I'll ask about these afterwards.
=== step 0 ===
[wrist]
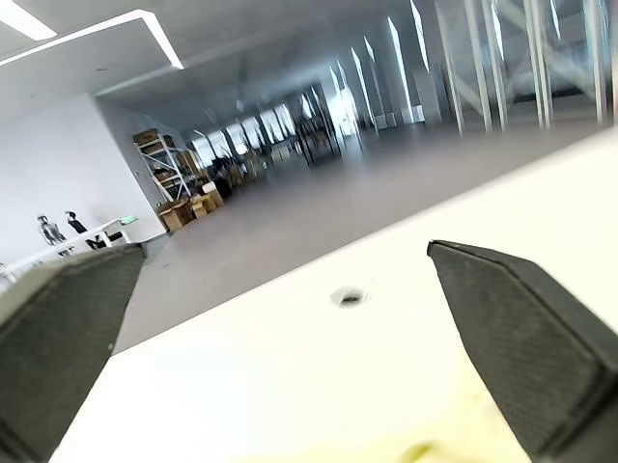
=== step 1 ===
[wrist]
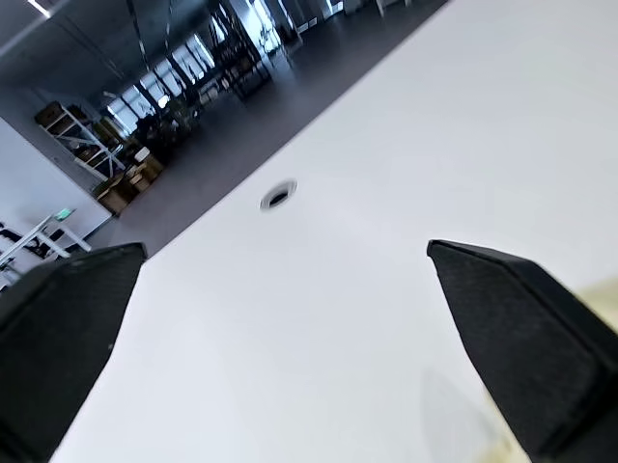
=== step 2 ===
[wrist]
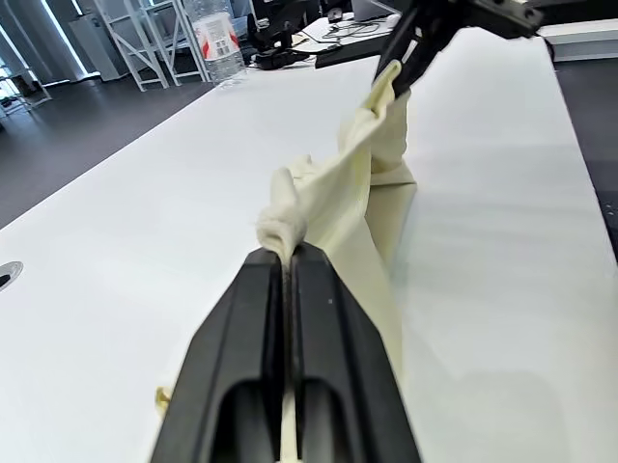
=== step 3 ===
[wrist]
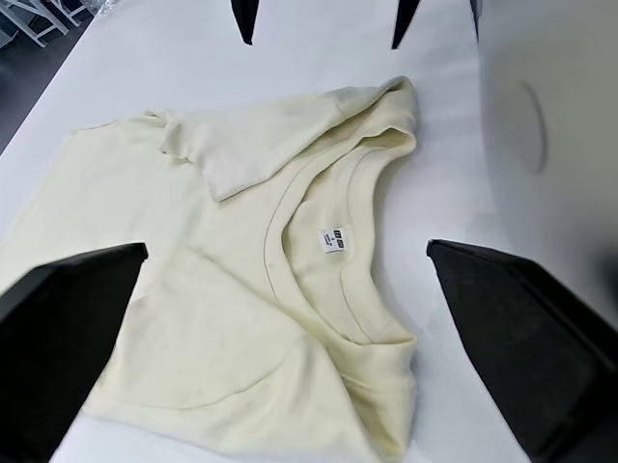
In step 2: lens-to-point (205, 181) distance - 438 mm
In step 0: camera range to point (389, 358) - 306 mm
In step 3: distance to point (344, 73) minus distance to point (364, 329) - 98 mm
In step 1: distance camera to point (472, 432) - 138 mm
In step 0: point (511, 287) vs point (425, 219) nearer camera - point (511, 287)
